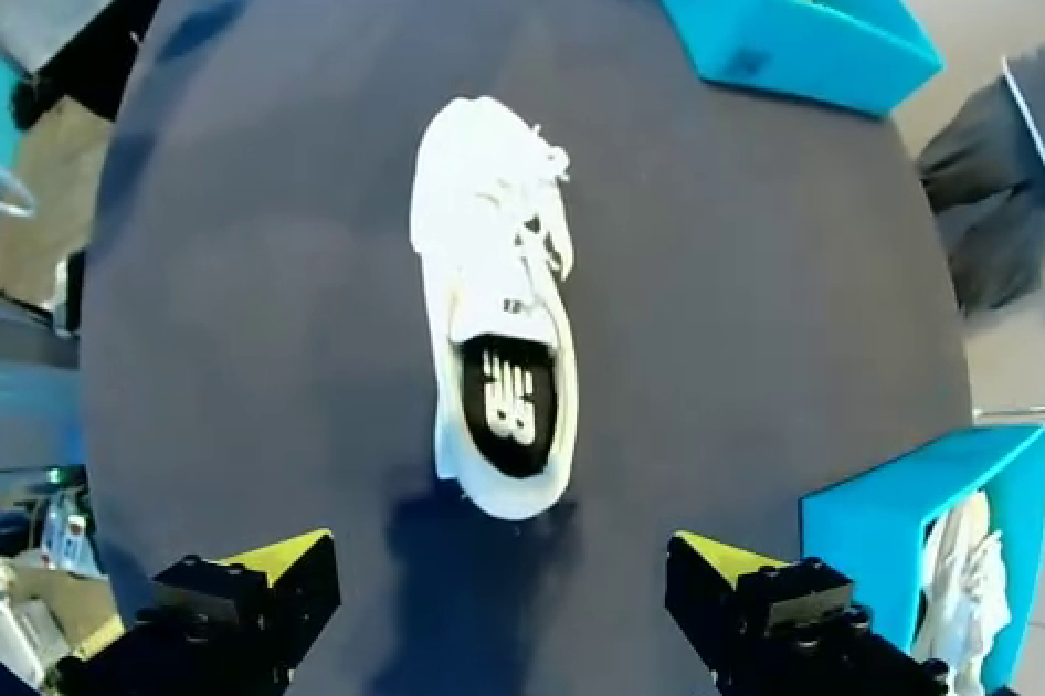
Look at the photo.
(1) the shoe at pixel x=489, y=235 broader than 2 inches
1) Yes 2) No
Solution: 1
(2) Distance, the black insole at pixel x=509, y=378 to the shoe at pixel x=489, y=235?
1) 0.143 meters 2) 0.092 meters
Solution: 2
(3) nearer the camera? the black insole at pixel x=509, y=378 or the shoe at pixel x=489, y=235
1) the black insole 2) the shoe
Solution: 2
